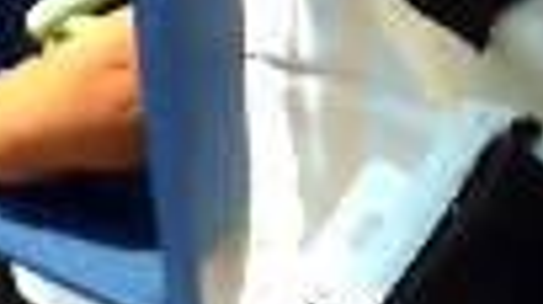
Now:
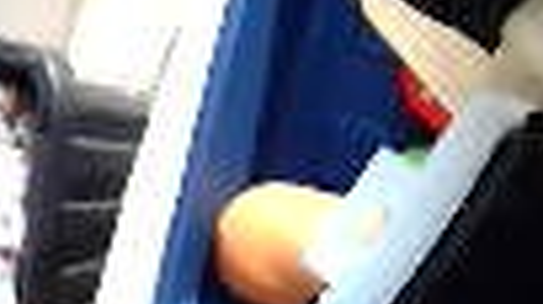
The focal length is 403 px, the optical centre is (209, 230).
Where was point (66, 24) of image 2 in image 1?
hidden
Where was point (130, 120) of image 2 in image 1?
hidden
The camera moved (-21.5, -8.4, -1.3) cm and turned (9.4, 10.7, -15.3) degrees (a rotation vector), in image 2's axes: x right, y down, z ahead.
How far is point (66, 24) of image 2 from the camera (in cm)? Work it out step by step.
In image 1: hidden, so can't triangulate
Depth ≈ 133.2 cm
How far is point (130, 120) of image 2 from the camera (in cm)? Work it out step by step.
In image 1: hidden, so can't triangulate
Depth ≈ 57.3 cm
